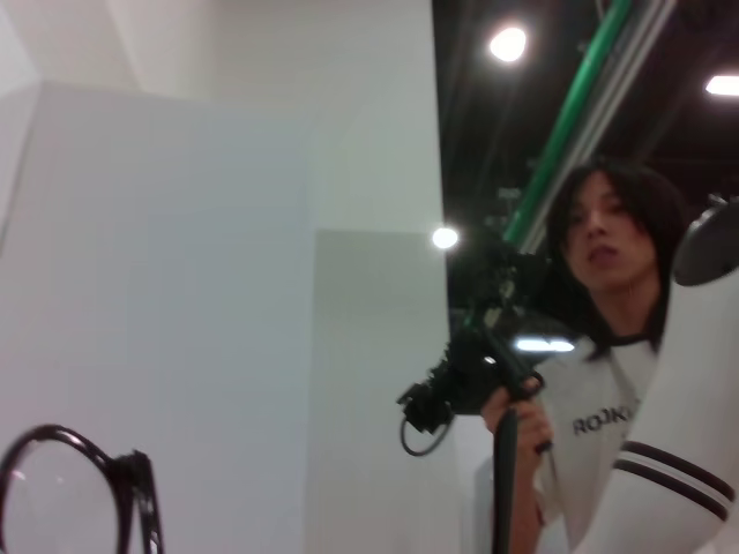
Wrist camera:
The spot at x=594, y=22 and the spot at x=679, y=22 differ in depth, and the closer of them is the spot at x=679, y=22.
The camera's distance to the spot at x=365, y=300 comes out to 186 cm.
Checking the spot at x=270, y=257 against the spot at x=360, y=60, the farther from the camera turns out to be the spot at x=360, y=60.
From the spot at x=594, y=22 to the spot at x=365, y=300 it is 205 cm.
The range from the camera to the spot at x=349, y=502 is 165 cm.
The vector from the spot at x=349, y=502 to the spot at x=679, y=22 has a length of 219 cm.
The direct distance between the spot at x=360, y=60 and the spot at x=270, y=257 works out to 146 cm.
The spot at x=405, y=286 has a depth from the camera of 189 cm.
